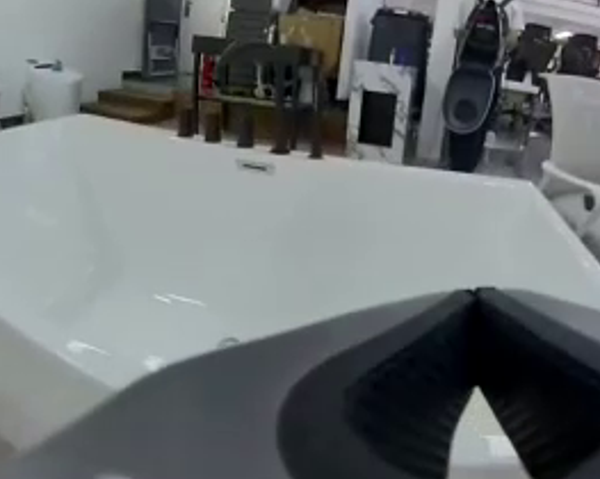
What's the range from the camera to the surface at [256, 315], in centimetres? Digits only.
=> 104.4
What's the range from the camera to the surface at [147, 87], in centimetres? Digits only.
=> 382.1
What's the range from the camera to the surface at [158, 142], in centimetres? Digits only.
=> 100.0
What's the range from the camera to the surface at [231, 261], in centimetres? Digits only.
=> 101.6
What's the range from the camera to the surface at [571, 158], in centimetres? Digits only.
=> 88.2
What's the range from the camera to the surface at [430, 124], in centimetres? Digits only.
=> 271.2
